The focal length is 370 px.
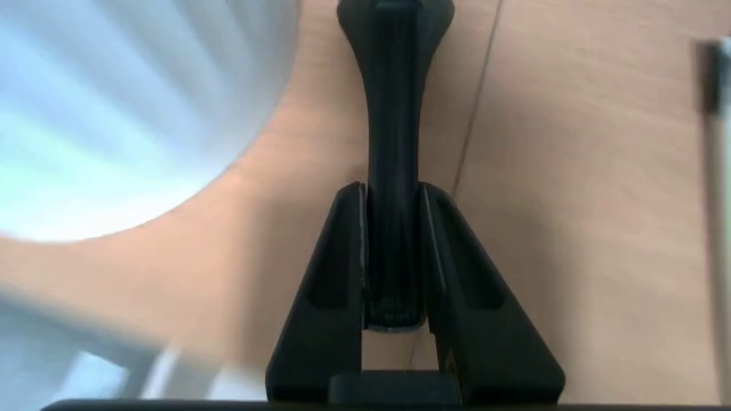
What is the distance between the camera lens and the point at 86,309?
0.141m

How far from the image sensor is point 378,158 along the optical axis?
5.13 inches

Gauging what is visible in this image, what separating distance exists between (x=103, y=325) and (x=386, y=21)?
15.4 cm

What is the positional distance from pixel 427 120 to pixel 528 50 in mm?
60

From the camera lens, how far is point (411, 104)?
5.30 inches

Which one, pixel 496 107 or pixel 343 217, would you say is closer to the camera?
pixel 343 217

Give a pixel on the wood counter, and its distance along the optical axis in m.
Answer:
(571,206), 0.148 m

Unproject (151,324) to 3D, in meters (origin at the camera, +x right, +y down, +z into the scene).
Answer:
(-0.078, 0.044, 0.137)

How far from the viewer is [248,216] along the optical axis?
0.481ft

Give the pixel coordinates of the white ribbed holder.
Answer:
(126,103)

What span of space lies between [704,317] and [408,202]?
0.383ft

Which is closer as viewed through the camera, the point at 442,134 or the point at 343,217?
the point at 343,217

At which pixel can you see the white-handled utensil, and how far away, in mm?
(716, 93), 151 mm

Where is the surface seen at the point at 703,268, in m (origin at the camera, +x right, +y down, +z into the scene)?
(0.127, 0.024, 0.137)

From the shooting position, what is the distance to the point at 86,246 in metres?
0.146

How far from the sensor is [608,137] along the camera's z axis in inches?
6.16

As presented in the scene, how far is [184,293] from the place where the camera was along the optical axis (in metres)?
0.139

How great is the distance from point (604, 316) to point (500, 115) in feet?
0.288

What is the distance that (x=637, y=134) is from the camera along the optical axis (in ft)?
0.512

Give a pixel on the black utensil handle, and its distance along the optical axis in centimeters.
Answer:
(392, 114), 13.2 centimeters
